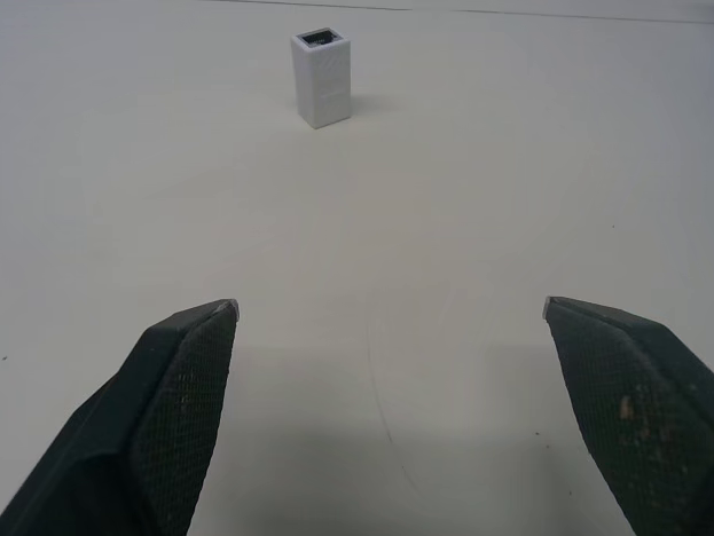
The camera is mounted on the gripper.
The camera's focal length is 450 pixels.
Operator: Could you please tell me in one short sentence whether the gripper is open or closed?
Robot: The gripper is open.
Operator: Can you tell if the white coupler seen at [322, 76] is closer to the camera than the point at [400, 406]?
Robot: No
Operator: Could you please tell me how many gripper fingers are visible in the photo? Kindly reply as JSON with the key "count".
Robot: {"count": 2}
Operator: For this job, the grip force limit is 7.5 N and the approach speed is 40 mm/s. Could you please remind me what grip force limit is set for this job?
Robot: 7.5 N
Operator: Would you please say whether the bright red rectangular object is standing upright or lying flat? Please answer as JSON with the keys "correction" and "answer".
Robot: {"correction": "The rectangular object is white, not bright red.", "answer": "standing upright"}
